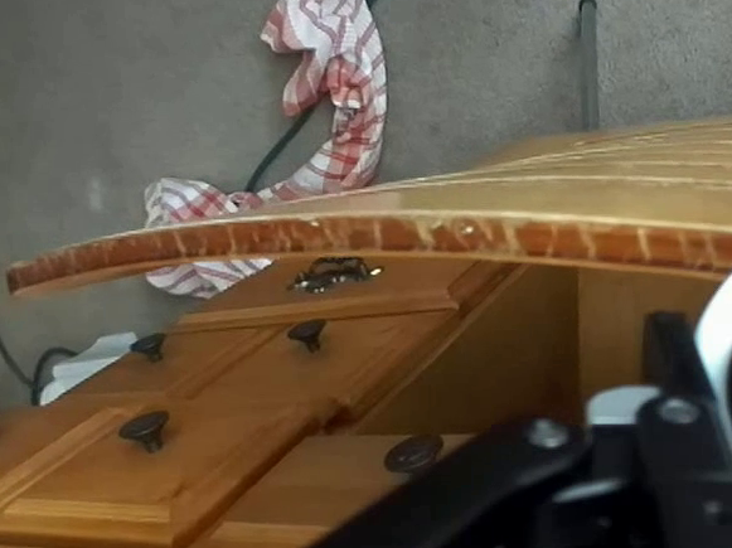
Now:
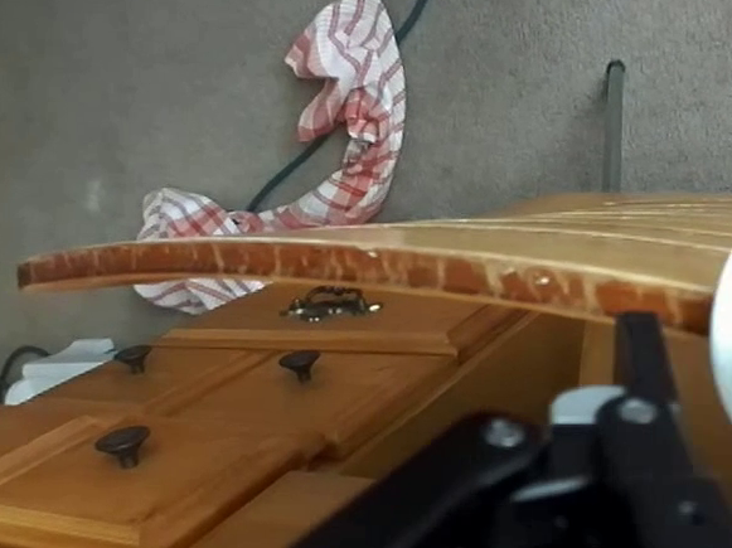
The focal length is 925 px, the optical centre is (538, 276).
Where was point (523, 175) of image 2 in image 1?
[509, 123]
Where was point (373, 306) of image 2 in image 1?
[374, 271]
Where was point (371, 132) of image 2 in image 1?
[354, 99]
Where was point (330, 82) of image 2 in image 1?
[308, 54]
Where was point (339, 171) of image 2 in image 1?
[329, 142]
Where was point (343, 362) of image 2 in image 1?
[349, 327]
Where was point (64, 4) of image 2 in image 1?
[38, 7]
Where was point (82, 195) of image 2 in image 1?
[84, 195]
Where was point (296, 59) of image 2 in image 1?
[272, 35]
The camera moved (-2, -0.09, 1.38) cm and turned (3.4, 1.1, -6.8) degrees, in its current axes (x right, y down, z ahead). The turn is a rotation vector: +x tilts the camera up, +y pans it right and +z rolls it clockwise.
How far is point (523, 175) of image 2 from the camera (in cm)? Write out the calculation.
Match in image 1: (509, 123)
Lens distortion: small
Corrected for the turn = (509, 123) rotated by (-3.4, -1.1, 6.8) degrees = (507, 175)
Parallax in x = 507 - 523 = -16 px
Pixels from centre = 507 - 538 = -31 px
Depth = (focal length · move right - pixels from centre · move ahead) / parallax = (925 · (-2) - (-31) · 1.38) / (-16) = (-1850 - (-42.78)) / (-16) = -1807.22 / (-16) = 113.0 cm
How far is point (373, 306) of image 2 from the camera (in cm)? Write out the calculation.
Match in image 1: (374, 271)
Lens distortion: small
Corrected for the turn = (374, 271) rotated by (-3.4, -1.1, 6.8) degrees = (354, 305)
Parallax in x = 354 - 373 = -19 px
Pixels from centre = 354 - 538 = -184 px
Depth = (focal length · move right - pixels from centre · move ahead) / parallax = (925 · (-2) - (-184) · 1.38) / (-19) = (-1850 - (-253.92)) / (-19) = -1596.08 / (-19) = 84.0 cm
